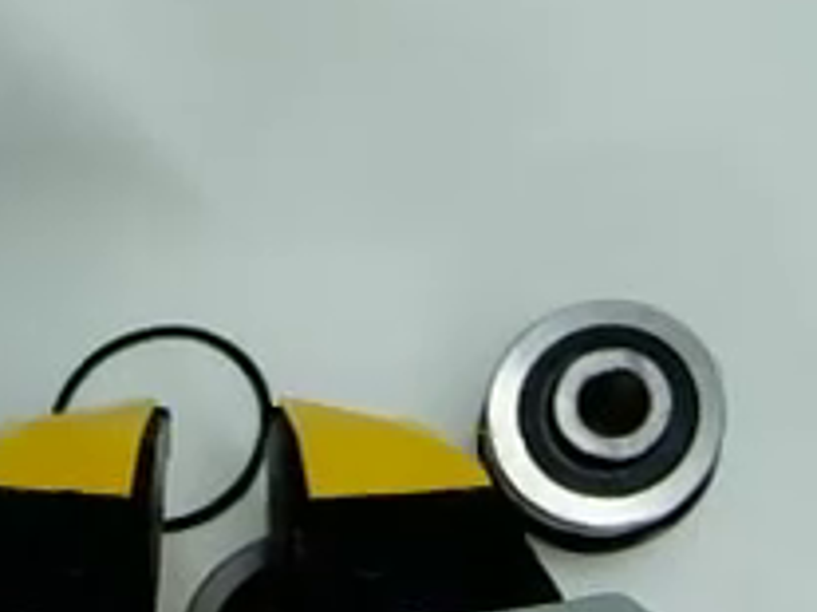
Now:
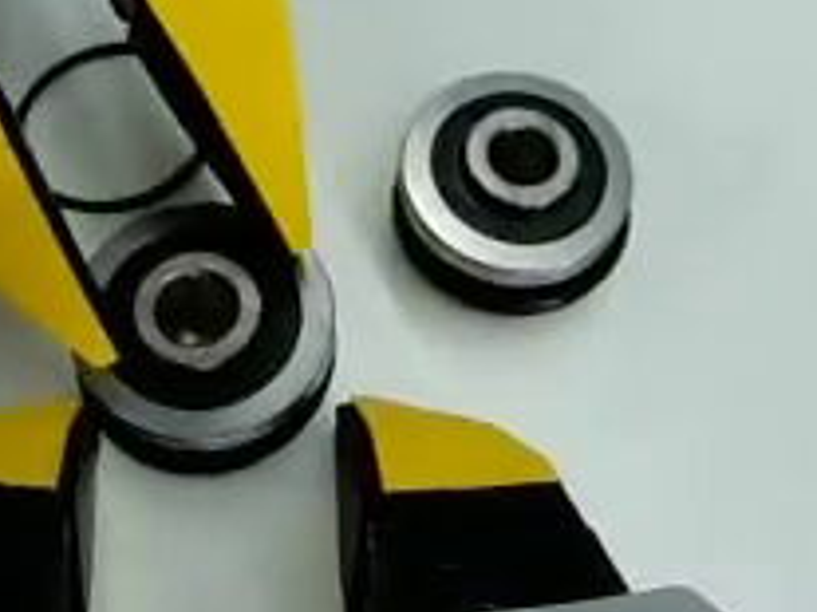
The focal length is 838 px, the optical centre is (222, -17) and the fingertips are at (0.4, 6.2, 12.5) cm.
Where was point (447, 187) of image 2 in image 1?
[540, 449]
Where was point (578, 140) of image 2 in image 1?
[666, 371]
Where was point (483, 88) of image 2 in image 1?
[561, 328]
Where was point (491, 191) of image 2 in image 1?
[586, 449]
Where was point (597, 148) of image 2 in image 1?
[687, 375]
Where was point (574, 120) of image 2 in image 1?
[660, 348]
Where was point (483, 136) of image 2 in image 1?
[571, 387]
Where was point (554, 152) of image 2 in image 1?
[644, 390]
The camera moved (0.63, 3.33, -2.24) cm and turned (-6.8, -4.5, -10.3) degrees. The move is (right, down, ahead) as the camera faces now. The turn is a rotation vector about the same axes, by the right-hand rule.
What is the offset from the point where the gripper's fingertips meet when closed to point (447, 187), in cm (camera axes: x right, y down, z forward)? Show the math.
In image 1: (540, 449)
Lens distortion: too large to triangulate
Depth ≈ 13.6 cm
Right of the camera ≈ 3.8 cm
Down from the camera ≈ 3.5 cm
From the fingertips = (right, down, depth) - fingertips = (3.8, 3.5, 13.6) - (0.4, 6.2, 12.5) = (3.4, -2.7, 1.1) cm
Is that point where the fingertips would close? no
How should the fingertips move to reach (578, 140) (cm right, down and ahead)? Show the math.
In image 1: (666, 371)
Lens distortion: too large to triangulate
Depth ≈ 13.6 cm
Right of the camera ≈ 6.2 cm
Down from the camera ≈ 2.7 cm
From the fingertips = (right, down, depth) - fingertips = (6.2, 2.7, 13.6) - (0.4, 6.2, 12.5) = (5.8, -3.5, 1.1) cm
Is that point where the fingertips would close? no
